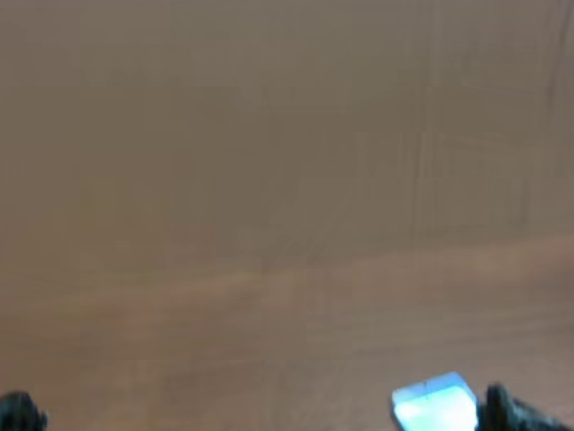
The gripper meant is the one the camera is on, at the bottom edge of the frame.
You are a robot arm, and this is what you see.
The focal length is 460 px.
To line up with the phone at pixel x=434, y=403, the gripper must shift right.
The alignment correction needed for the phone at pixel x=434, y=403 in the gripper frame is 16.1cm right and 24.5cm down.
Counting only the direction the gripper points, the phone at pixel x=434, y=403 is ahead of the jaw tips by 25.6cm.
